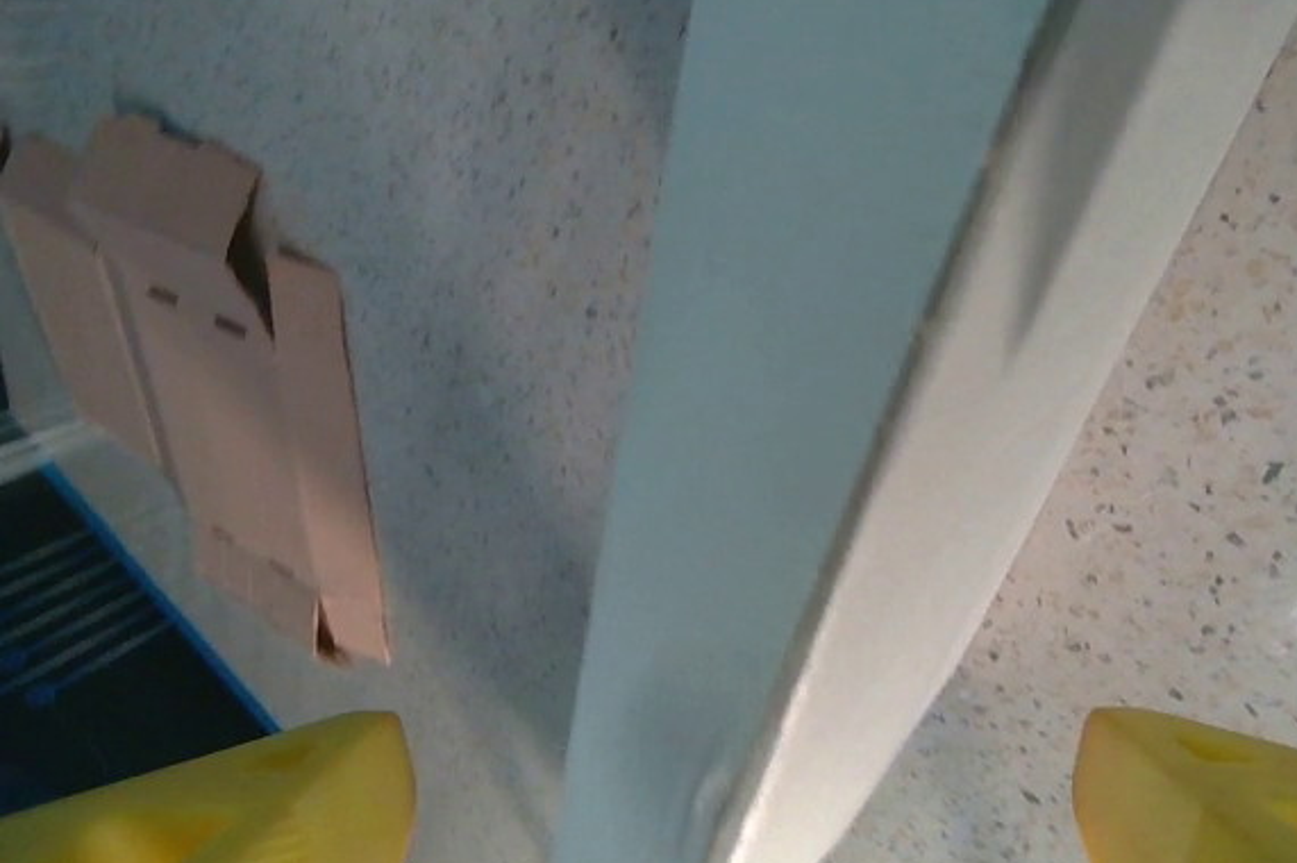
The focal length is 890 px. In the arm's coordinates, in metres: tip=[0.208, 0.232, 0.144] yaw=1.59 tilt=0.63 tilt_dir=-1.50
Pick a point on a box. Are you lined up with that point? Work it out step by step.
Box: pixel (864, 332)
Where the gripper would land if lowered straight down: (747, 756)
Error right in the image: about 0.011 m
Error up in the image: about 0.051 m
Image right, in the arm's axes = (cos(yaw), sin(yaw)) = (cos(1.59), sin(1.59)) = (-0.019, 1.000)
Image up, in the arm's axes = (-sin(yaw), cos(yaw)) = (-1.000, -0.019)
Move = error right * image right + error up * image up = 0.011 * (-0.019, 1.000) + 0.051 * (-1.000, -0.019) = (-0.051, 0.010) m
Target = tip + move = (0.208, 0.232) + (-0.051, 0.010) = (0.157, 0.242) m
Length of the move = sqrt((-0.051)^2 + 0.010^2) = 0.052 m
Lined up (within 0.02 m)? 0.052 >= 0.02, so no
